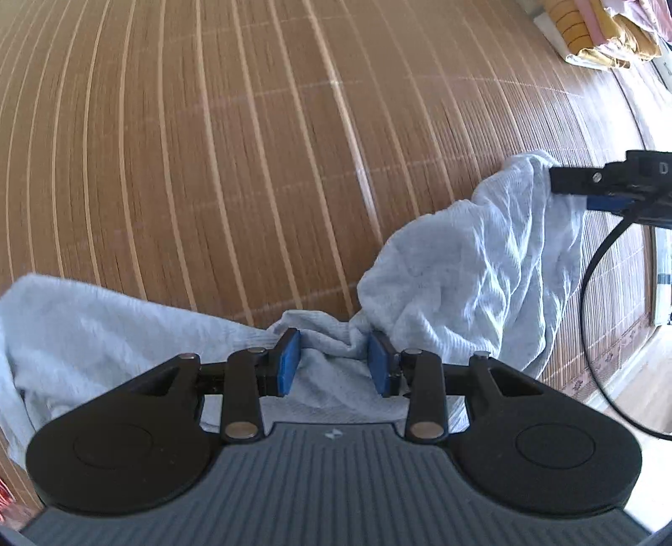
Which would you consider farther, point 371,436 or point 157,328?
point 157,328

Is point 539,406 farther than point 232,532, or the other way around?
point 539,406

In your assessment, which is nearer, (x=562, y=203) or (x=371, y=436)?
(x=371, y=436)

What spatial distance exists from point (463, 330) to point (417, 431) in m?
0.085

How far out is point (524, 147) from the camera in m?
0.183

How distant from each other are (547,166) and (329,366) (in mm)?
176

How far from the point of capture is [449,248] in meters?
0.139

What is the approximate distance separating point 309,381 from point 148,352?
8.1 centimetres

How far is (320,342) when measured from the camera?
0.134 m

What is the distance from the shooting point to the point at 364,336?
13.6 cm

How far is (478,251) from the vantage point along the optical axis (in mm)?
137

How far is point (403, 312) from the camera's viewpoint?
134 millimetres

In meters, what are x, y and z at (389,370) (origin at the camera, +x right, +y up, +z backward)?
(0.018, -0.031, -0.103)

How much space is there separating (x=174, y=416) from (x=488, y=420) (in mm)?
73

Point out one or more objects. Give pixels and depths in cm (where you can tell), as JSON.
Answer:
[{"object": "black cable", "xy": [582, 302]}, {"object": "bamboo mat", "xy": [251, 147]}, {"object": "light grey garment", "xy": [474, 269], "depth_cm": 13.6}]

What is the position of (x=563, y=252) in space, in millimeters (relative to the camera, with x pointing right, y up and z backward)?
(151, 18, -170)

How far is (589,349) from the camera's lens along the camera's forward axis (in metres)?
0.205

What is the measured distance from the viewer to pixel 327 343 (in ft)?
0.441
